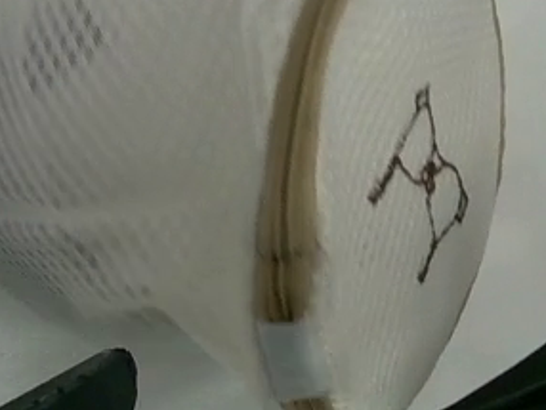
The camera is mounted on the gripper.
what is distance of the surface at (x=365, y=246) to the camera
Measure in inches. 7.2 inches.
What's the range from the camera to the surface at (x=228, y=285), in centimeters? 17.6 centimeters.
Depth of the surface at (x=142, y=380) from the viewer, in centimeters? 29.8 centimeters.
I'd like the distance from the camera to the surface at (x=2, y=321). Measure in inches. 10.3 inches.
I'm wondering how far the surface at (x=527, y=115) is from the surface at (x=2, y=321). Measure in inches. 14.7 inches.
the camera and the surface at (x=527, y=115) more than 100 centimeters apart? No.
